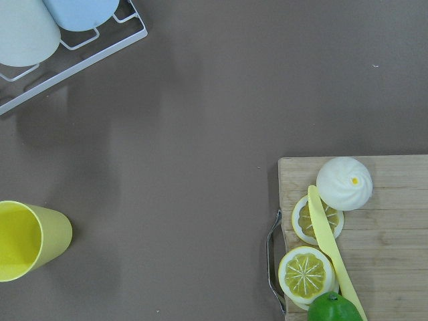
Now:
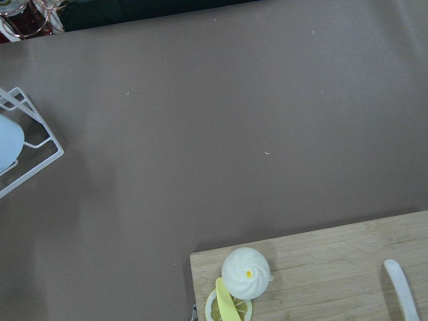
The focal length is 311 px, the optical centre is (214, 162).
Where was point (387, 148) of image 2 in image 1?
out of view
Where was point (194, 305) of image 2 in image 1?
[279, 211]
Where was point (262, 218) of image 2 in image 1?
[361, 134]
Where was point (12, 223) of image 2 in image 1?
[87, 100]
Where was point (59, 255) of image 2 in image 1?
[136, 141]
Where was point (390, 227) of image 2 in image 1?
out of view
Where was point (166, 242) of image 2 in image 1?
[251, 144]
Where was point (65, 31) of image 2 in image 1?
out of view
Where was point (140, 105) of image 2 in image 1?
out of view
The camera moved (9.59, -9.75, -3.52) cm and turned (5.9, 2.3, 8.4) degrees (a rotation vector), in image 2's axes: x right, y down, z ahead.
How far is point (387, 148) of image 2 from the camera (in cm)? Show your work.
Same point in image 1: out of view, so can't triangulate
Depth by eye: about 45.4 cm
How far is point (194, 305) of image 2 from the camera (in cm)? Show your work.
Same point in image 1: (279, 211)
Lens distortion: small
Corrected for the turn = (279, 211) rotated by (-5.9, -2.3, -8.4) degrees = (276, 234)
Disparity in x = 276 - 194 = 82 px
Pixels from centre = 276 - 214 = 62 px
Depth = (focal length * move right - pixels from centre * move ahead) / disparity = (311 * 9.59 - 62 * (-3.52)) / 82 = (2982.49 - (-218.24)) / 82 = 3200.73 / 82 = 39.0 cm
